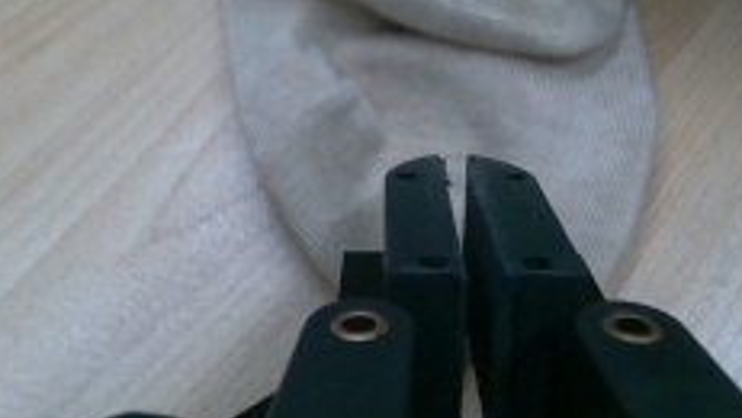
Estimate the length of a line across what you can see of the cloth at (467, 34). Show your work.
Actual size ≈ 7.6 cm
Opposite edges: (227, 32), (639, 37)
Size in pixels = √((639 - 227)² + (37 - 32)²) = 412 px
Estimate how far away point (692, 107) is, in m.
0.131
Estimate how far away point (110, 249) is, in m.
0.116
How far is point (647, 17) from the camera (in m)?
0.141
